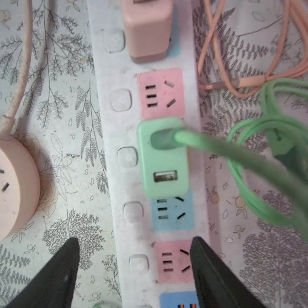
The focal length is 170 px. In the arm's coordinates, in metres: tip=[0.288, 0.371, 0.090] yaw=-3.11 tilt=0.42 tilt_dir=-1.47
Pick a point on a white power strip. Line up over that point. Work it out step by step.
White power strip: at (102, 80)
Where the gripper would land: (134, 214)
Error right in the image ≈ -0.025 m
Error up in the image ≈ 0.100 m
Image right, in the arm's axes = (cos(yaw), sin(yaw)) = (cos(-3.11), sin(-3.11)) = (-1.000, -0.032)
Image up, in the arm's axes = (-sin(yaw), cos(yaw)) = (0.032, -1.000)
Move = error right × image right + error up × image up = -0.025 × (-1.000, -0.032) + 0.100 × (0.032, -1.000) = (0.028, -0.099) m
Target = tip + move = (0.288, 0.371) + (0.028, -0.099) = (0.316, 0.272) m
Length of the move = √(0.028² + (-0.099)²) = 0.103 m
Already lined up (within 0.02 m)? 0.103 ≥ 0.02, so no
